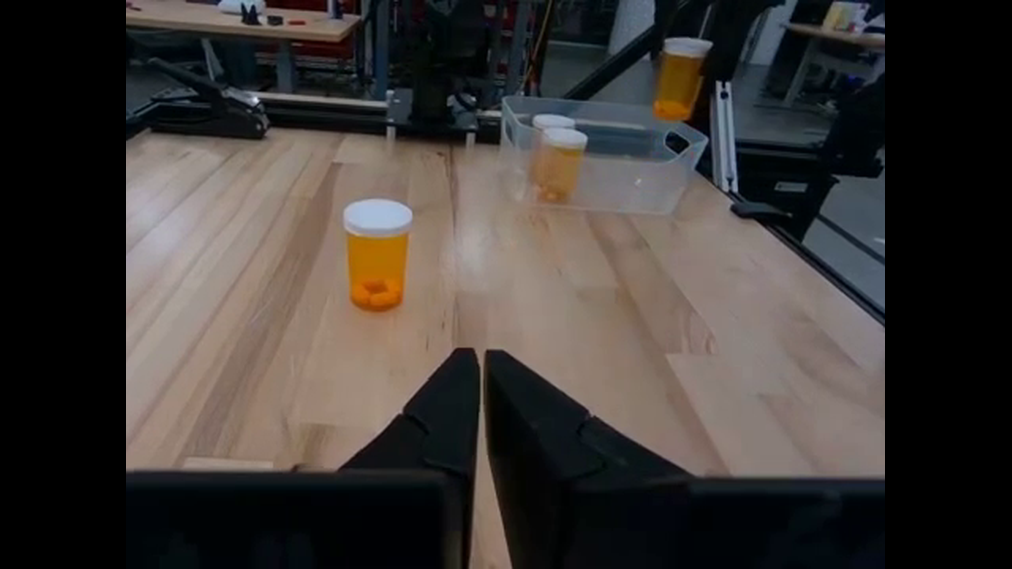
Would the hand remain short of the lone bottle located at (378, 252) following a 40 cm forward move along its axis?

nope

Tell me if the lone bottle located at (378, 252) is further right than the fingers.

nope

